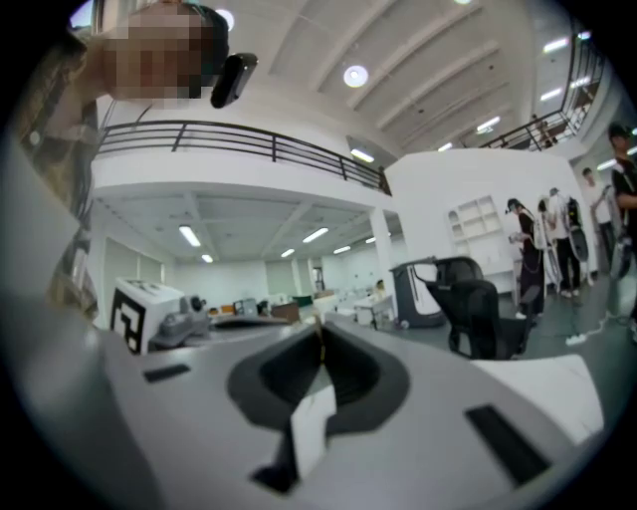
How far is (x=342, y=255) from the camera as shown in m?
6.989

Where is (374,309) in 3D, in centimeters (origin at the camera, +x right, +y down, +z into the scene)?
(89.7, 102.0, 244.5)

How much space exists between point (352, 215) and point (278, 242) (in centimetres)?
261.5

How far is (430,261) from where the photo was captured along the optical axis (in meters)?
2.158

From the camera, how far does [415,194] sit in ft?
9.758

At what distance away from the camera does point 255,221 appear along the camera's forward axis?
123.66 inches

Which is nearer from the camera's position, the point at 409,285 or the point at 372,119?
the point at 409,285

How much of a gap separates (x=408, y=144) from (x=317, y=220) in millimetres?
5520

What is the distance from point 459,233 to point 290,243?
4.796 meters

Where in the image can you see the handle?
(321, 344)

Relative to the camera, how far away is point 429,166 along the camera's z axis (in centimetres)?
262.7

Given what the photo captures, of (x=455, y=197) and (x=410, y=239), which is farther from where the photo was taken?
(x=410, y=239)

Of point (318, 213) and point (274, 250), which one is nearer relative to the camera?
point (318, 213)

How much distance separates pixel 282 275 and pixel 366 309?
488.6 cm

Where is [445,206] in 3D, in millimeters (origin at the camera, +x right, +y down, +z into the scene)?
(2440, -891, 2440)

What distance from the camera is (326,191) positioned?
92.92 inches

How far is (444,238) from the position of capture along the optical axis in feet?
8.168

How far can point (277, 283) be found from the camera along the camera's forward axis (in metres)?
6.465
